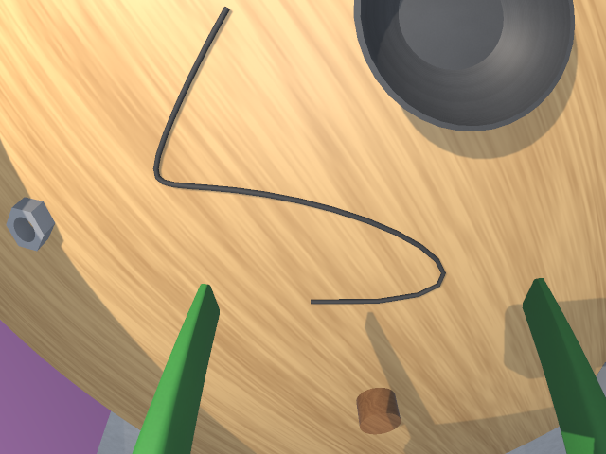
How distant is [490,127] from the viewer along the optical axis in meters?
0.176

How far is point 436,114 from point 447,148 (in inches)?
1.78

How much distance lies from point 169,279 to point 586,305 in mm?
362

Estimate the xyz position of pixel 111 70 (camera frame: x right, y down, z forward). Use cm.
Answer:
(-11.4, -9.0, 19.7)

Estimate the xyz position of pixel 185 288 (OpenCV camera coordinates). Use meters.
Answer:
(-0.086, 0.044, 0.273)

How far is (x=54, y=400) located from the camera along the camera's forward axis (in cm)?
125.5

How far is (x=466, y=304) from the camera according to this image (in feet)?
0.923

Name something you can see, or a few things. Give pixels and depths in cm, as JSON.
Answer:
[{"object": "nut", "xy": [25, 229], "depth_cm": 24.1}, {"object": "cylinder", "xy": [378, 410], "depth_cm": 30.9}, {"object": "bowl", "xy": [466, 56], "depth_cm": 18.8}]

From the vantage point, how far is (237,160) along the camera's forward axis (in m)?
0.225

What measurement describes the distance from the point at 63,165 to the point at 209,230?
0.111m

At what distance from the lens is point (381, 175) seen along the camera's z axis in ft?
0.752

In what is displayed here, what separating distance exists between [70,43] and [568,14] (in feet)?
0.909

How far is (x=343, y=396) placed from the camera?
33.7 cm

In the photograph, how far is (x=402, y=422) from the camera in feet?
1.197

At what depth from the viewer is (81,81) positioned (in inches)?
7.83
